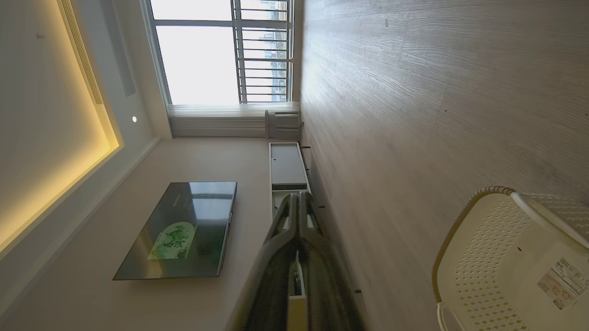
- What distance is the point at (40,21) from the camera at (metres)?
- 2.26 metres
- For this image, is the point at (388,134) less than 2 metres away from the camera?
- yes
- the point at (22,215) further than 1 metre from cam
- yes
- What's the as-the-crow-flies distance from the point at (22,215) to the point at (523,26) (metres)?
- 3.12 metres
